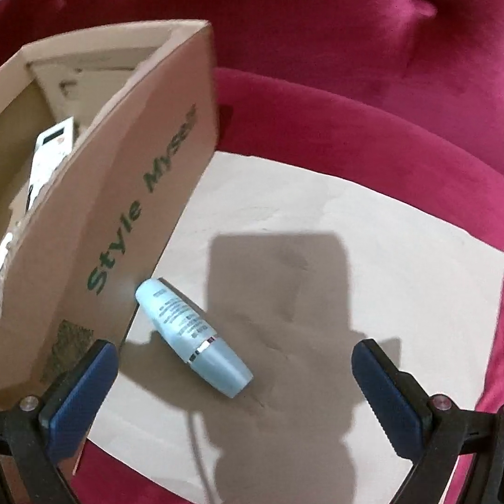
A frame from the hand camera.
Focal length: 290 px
* **3D dist the flat cardboard sheet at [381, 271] to the pale blue bottle at [193, 337]:** 133 mm.
* **the pale blue bottle_width:** 26 mm.
* **foreground pick, the flat cardboard sheet vs the pale blue bottle:** The pale blue bottle.
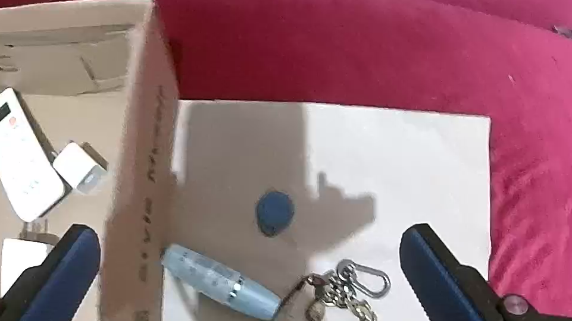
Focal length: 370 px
* **3D dist the keychain at [352, 292] to the blue tag at [274, 212]:** 85 mm.
* **the blue tag_width:** 31 mm.
* **foreground pick, the tube vs the blue tag:** The tube.
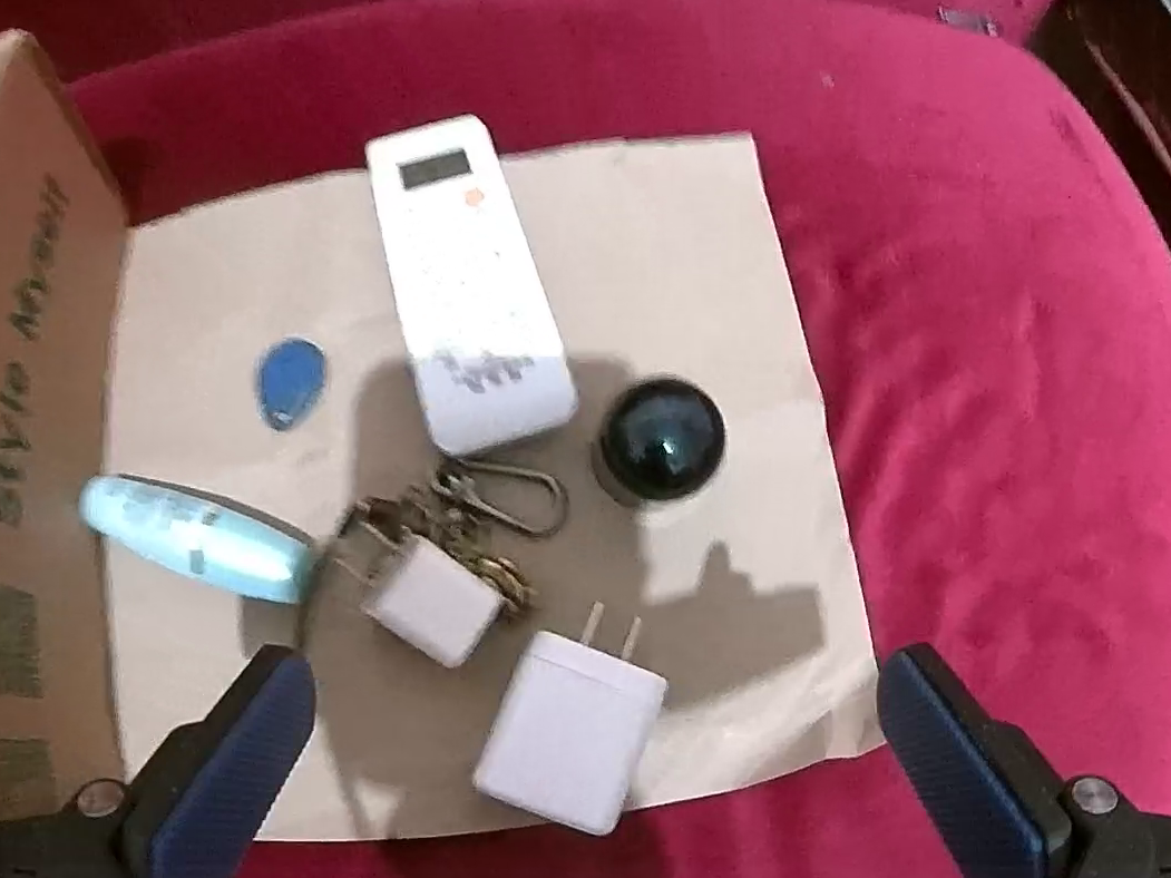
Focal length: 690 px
* **3D dist the pale blue tube at [197, 538] to the white remote at [465, 299]:** 114 mm.
* **foreground pick, the white remote vs the large white charger:** The large white charger.
